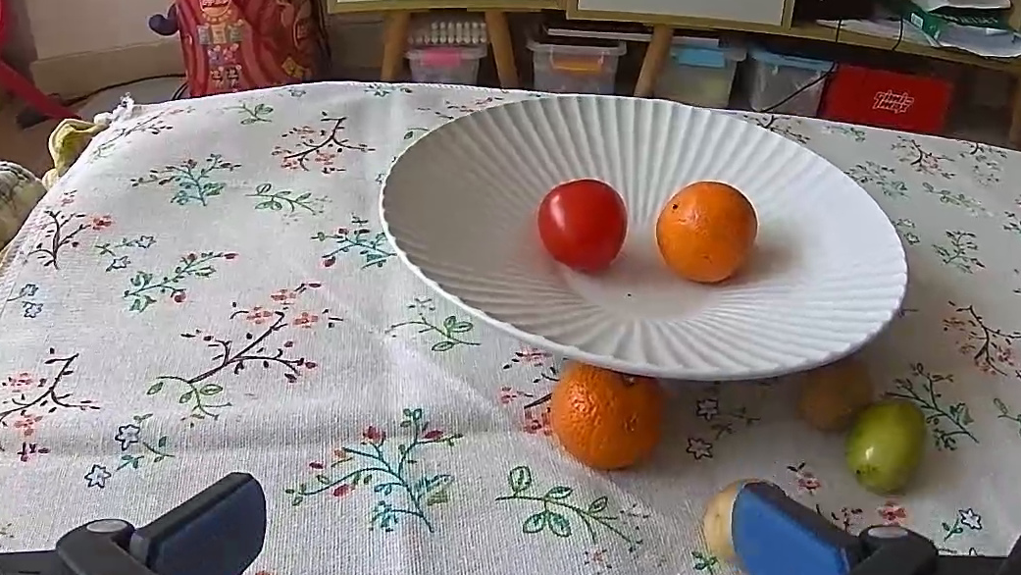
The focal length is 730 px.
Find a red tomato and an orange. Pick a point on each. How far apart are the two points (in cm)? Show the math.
Red tomato: at (582, 225), depth ≈ 28.9 cm
Orange: at (706, 232), depth ≈ 27.9 cm
Difference in the image plane ≈ 4.9 cm
Depth difference = 28.9 - 27.9 = 1.0 cm
Distance = √(difference in the image plane² + depth difference²) = √(4.9² + 1.0²) = 5.0 cm
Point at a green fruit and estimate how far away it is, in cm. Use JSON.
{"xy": [886, 445], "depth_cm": 21.0}
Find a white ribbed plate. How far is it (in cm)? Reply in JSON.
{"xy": [484, 156], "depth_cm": 32.8}
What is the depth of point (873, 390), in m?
0.235
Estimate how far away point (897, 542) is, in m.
0.089
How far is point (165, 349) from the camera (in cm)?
25.9
